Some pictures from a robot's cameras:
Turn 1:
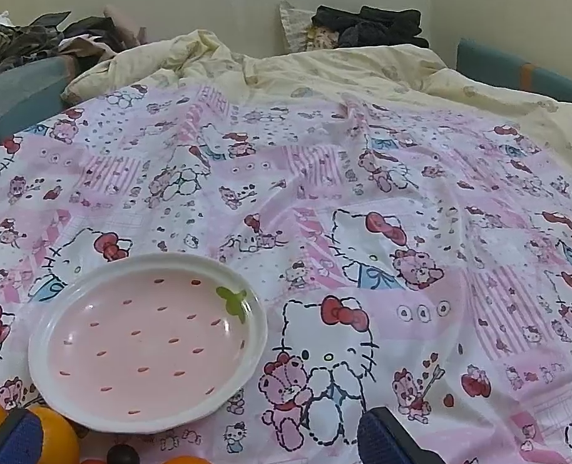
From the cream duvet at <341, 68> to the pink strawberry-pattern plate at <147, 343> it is 1211 millimetres.
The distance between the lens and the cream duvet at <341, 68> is 1260 millimetres.
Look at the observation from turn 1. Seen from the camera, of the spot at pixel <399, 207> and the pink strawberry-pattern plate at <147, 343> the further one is the spot at pixel <399, 207>.
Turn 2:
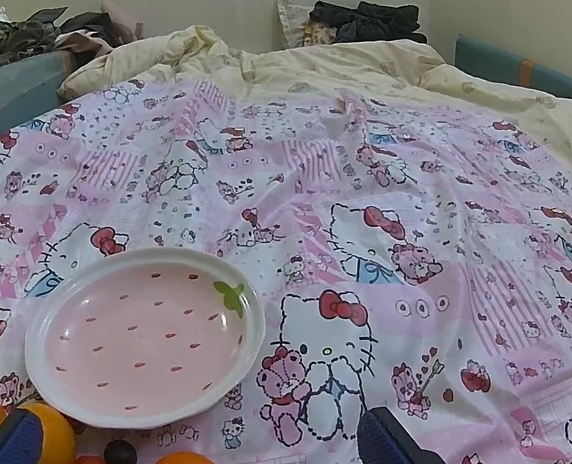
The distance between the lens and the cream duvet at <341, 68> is 1216 millimetres.
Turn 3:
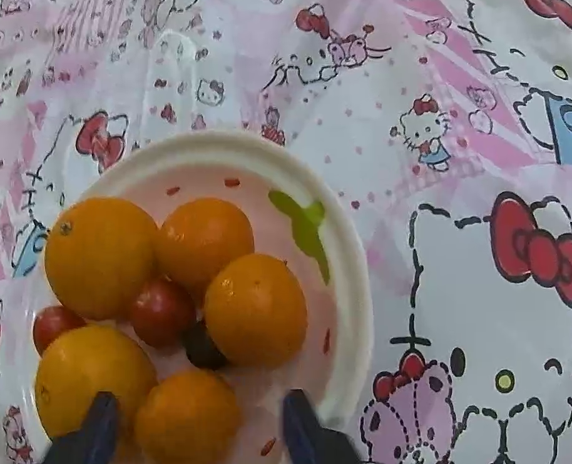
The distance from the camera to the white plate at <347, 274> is 138 millimetres.
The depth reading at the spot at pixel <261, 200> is 179 millimetres.
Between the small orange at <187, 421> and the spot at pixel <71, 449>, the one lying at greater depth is the small orange at <187, 421>.
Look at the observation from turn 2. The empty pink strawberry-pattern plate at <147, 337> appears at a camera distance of 303 millimetres.
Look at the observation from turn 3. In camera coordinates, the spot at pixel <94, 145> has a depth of 244 millimetres.
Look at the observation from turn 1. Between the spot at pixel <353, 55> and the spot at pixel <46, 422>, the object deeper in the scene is the spot at pixel <353, 55>.
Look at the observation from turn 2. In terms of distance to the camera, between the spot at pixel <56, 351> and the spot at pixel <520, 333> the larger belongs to the spot at pixel <520, 333>.
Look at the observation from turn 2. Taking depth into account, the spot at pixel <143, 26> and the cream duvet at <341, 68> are 745 millimetres apart.
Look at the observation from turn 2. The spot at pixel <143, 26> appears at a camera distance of 1266 millimetres.
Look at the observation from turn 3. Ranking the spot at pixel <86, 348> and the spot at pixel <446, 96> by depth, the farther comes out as the spot at pixel <446, 96>.
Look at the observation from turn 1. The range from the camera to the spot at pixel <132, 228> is 436 millimetres.
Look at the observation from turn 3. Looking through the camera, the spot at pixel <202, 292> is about 160 millimetres away.
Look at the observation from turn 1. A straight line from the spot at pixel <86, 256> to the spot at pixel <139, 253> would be 62 millimetres long.
